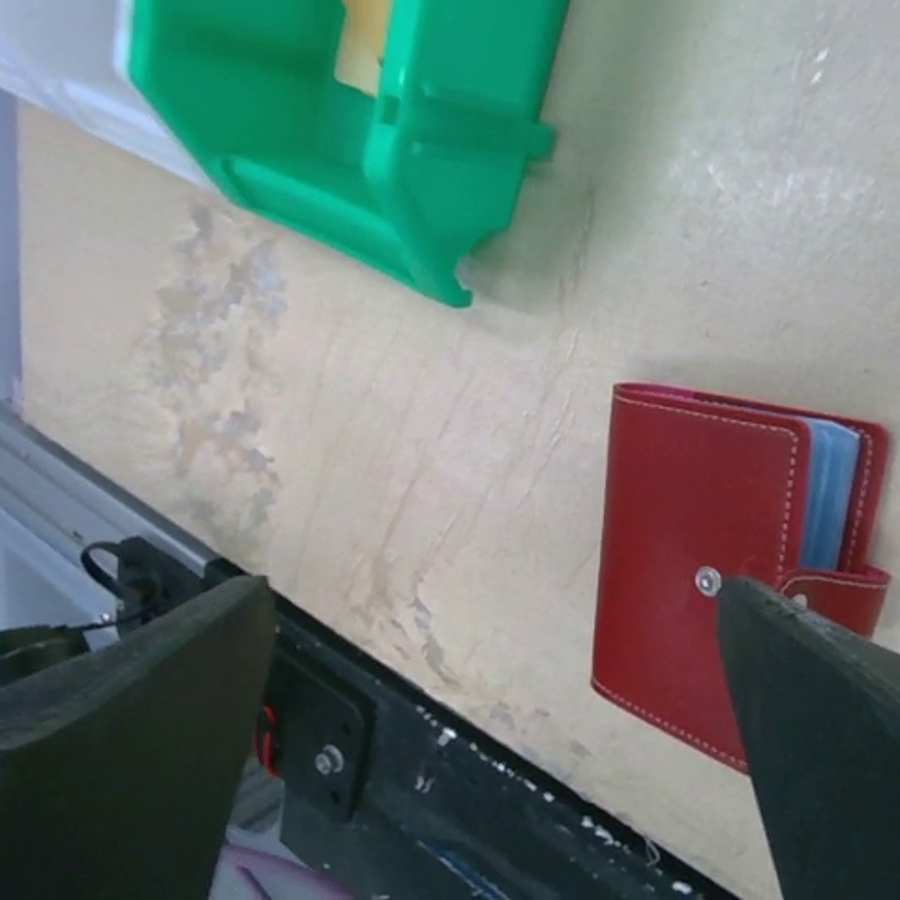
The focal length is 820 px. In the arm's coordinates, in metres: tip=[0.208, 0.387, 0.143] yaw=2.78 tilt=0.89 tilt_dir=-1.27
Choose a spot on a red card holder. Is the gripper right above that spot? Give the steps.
Red card holder: pixel (707, 467)
Where the gripper would land: (715, 510)
Gap right in the picture: about -0.002 m
Gap up in the picture: about 0.012 m
Picture right, in the arm's axes = (cos(yaw), sin(yaw)) = (cos(2.78), sin(2.78)) = (-0.935, 0.354)
Picture up, in the arm's axes = (-sin(yaw), cos(yaw)) = (-0.354, -0.935)
Move = gap right * picture right + gap up * picture up = -0.002 * (-0.935, 0.354) + 0.012 * (-0.354, -0.935) = (-0.002, -0.012) m
Goal = tip + move = (0.208, 0.387) + (-0.002, -0.012) = (0.206, 0.375) m
Length of the move = sqrt((-0.002)^2 + (-0.012)^2) = 0.012 m
Lined up (within 0.02 m)? 0.012 < 0.02, so yes
